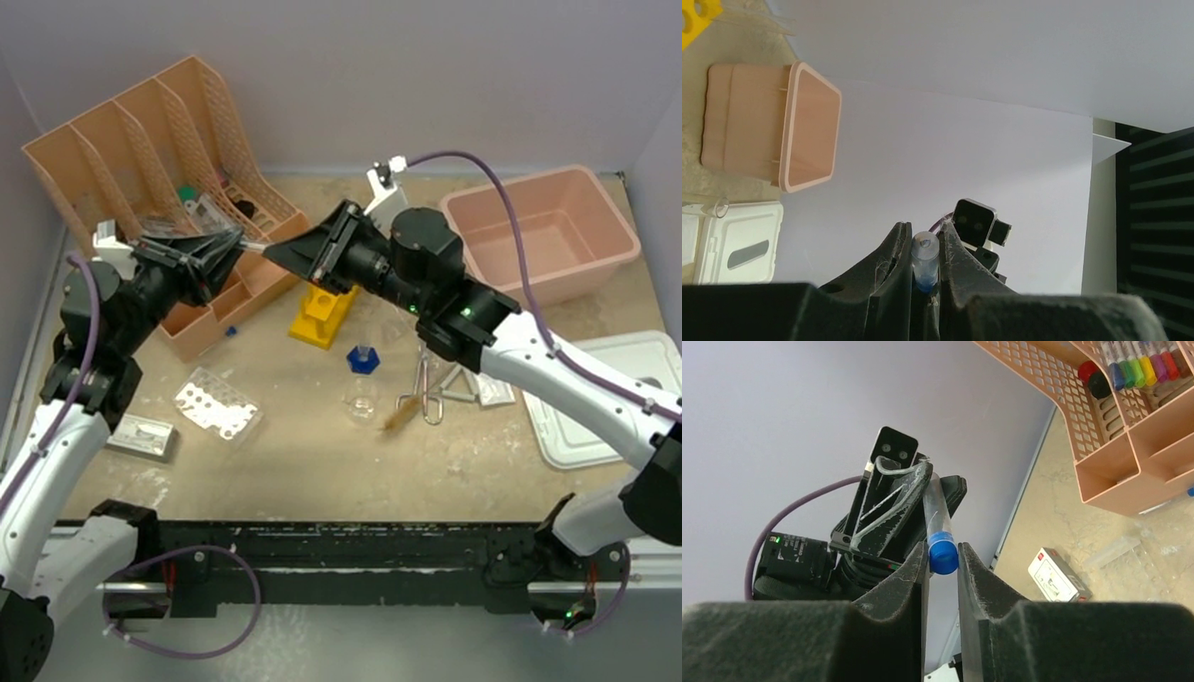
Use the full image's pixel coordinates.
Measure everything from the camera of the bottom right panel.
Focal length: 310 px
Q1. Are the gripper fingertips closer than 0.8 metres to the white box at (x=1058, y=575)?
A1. Yep

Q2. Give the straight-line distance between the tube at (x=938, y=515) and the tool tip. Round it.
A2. About 2 centimetres from the tube at (x=938, y=515).

